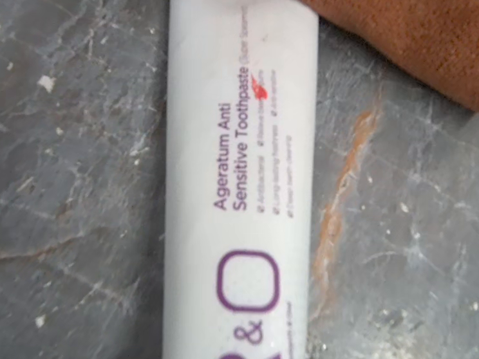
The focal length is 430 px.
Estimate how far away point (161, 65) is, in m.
0.12
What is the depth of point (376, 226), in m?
0.12
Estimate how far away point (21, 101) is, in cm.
11.6
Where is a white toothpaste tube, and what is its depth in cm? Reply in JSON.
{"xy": [241, 89], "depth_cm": 10.7}
